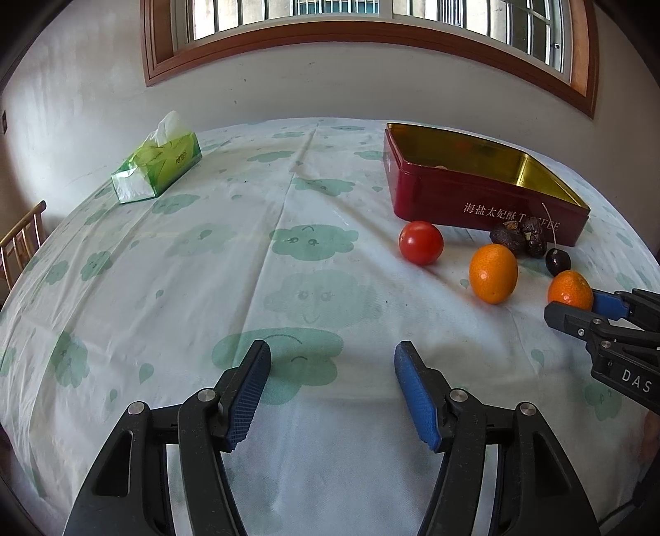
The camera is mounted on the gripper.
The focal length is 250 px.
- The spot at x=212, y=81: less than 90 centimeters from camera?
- yes
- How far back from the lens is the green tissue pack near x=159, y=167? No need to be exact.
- roughly 26 centimeters
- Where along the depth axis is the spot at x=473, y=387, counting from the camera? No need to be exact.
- roughly 11 centimeters
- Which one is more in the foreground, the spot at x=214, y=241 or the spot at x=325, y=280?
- the spot at x=325, y=280
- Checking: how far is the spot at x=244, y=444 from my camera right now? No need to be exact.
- roughly 9 centimeters
